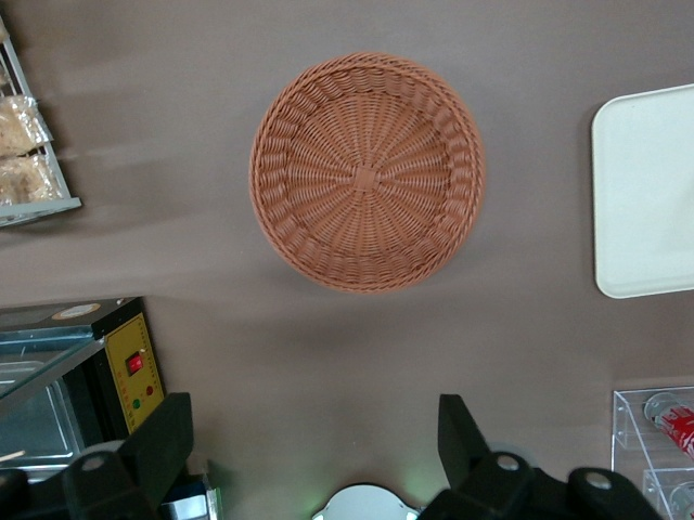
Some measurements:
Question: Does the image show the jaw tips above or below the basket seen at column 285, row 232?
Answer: Below

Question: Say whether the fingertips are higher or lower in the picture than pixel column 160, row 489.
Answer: Higher

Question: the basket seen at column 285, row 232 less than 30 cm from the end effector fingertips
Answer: No

